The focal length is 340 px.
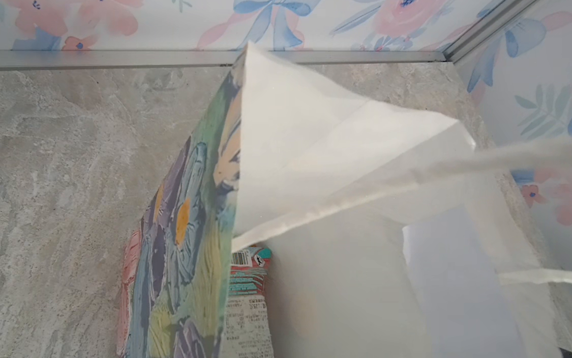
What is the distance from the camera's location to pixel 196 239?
10.9 centimetres

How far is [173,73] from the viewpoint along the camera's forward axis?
43.4 cm

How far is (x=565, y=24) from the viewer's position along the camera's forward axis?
2.408ft

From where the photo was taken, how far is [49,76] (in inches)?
13.53

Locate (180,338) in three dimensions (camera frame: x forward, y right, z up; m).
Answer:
(0.105, -0.035, -0.049)

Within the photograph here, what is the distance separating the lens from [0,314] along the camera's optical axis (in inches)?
9.48

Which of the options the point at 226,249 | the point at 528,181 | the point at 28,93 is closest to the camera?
the point at 226,249

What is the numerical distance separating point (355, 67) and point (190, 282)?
58.7 centimetres

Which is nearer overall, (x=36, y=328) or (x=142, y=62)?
(x=36, y=328)

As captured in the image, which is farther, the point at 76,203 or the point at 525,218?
the point at 525,218

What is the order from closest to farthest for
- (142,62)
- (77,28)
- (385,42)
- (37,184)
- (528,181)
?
(37,184) < (77,28) < (142,62) < (385,42) < (528,181)

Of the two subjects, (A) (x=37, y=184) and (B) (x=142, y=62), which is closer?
(A) (x=37, y=184)

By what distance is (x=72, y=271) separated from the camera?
0.932ft

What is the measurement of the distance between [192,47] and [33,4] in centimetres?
20.6

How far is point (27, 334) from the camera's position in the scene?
0.808ft

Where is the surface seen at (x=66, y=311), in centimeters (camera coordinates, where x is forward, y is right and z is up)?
(26.9, -19.9, -11.2)

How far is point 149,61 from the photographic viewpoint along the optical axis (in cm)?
42.7

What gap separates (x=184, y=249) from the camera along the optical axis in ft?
0.39

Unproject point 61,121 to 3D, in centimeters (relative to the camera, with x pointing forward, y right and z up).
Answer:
(33.2, -24.2, 5.9)

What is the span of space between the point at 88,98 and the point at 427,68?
2.090 feet

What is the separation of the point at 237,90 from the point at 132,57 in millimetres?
372

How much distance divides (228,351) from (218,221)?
196mm

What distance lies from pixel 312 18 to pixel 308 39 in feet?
0.14
